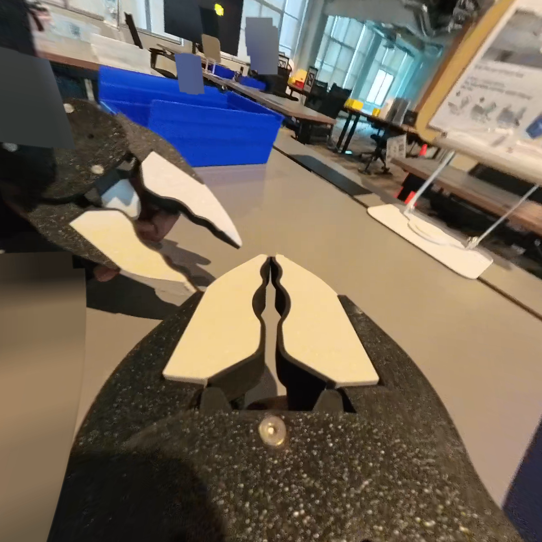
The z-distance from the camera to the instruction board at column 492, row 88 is 0.387m.
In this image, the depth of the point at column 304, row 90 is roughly 3.519m.
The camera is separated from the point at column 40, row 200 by 0.138m.
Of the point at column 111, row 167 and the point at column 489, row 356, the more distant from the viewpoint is the point at column 489, row 356.
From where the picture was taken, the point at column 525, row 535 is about 0.144m away.
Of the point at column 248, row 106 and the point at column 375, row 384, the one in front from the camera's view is the point at column 375, row 384.
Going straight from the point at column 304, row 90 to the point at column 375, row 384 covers 4.487m.
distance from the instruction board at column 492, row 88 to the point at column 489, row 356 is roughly 0.448m
